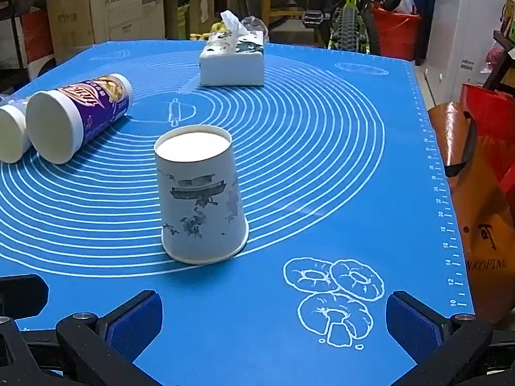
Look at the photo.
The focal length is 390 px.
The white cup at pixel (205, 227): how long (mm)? Roughly 96mm at its longest.
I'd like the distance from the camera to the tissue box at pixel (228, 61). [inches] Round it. The tissue box at pixel (228, 61) sits about 20in away.
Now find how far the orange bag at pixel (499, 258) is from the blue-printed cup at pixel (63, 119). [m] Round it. approx 0.72m
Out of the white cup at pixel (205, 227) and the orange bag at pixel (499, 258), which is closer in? The white cup, by the look of it.
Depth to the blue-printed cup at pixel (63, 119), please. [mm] Somewhere near 331mm.
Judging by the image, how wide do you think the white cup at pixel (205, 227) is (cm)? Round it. About 5cm, judging by the image.
